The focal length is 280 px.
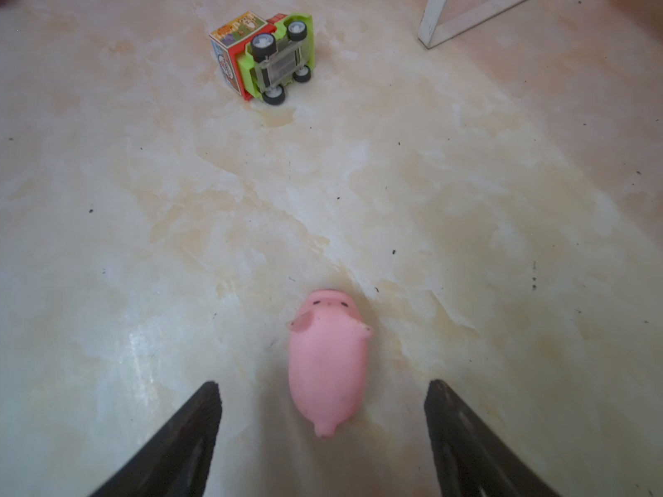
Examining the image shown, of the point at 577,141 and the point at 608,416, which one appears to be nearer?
the point at 608,416

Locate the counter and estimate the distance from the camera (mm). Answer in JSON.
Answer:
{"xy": [93, 215], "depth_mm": 138}

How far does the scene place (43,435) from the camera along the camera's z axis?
110 mm

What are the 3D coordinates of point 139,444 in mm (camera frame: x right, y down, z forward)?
(-78, 74, 112)

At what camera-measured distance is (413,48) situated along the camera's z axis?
18.6cm

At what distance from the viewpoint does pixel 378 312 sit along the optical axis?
13.4 cm

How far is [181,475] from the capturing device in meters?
0.081

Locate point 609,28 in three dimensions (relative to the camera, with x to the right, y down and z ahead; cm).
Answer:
(19.9, -14.8, 20.3)

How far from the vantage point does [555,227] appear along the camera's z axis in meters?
0.153

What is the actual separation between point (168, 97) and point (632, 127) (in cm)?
28.5

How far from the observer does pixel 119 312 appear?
12.6cm

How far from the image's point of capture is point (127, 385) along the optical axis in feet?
0.385

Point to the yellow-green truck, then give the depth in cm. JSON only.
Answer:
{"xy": [266, 56], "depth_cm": 14.1}

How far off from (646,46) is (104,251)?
0.365 m

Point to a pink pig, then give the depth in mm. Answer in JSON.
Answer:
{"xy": [326, 361], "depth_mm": 101}

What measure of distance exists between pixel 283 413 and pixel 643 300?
18.1cm

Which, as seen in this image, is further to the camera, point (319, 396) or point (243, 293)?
point (243, 293)

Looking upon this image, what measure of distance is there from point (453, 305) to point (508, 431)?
0.051 metres

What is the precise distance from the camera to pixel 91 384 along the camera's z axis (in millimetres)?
117
